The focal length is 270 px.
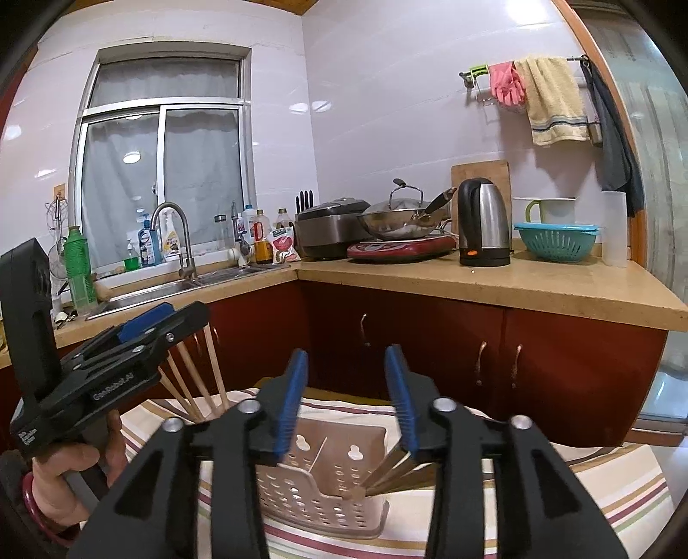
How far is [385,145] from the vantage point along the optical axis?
3.898 feet

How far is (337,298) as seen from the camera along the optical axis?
82.9cm

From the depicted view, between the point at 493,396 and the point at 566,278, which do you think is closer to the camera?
the point at 566,278

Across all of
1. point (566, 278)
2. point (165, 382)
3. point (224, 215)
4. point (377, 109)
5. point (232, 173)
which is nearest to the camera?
point (165, 382)

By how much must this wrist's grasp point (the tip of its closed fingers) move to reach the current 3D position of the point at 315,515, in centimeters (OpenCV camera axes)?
(-3.2, 19.8, 6.9)

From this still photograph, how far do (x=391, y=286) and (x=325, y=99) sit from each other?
4.848 feet

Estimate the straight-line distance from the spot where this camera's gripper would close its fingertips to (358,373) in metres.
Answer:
0.748

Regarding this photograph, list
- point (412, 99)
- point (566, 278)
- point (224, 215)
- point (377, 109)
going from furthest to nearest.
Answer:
point (224, 215) → point (377, 109) → point (412, 99) → point (566, 278)

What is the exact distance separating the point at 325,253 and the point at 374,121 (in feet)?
2.624

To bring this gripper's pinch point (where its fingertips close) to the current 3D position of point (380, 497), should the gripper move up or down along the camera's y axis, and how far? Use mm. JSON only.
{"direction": "down", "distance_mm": 157}

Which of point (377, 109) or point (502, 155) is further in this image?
point (377, 109)

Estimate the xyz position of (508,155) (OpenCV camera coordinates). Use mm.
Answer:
(626, -518, 772)

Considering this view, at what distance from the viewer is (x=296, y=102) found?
1.462 meters

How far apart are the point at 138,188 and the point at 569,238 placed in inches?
74.47

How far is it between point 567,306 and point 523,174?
68.8cm

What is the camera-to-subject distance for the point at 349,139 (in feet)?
4.449

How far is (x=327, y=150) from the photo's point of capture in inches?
59.61

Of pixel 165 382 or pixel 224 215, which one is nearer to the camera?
pixel 165 382

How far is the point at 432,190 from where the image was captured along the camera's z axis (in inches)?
42.33

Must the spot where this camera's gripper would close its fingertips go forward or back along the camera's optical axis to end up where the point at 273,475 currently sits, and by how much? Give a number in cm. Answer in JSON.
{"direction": "forward", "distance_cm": 5.6}

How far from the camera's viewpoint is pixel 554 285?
38.6 cm

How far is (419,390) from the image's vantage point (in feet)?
0.297

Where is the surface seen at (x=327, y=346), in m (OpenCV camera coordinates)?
(-0.063, 0.205, 0.940)

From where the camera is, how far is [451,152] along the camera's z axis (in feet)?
3.121

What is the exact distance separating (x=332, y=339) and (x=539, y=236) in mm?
740

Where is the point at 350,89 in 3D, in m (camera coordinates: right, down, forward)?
(0.031, -1.184, 1.233)

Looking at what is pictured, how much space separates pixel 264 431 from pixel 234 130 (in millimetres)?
1880
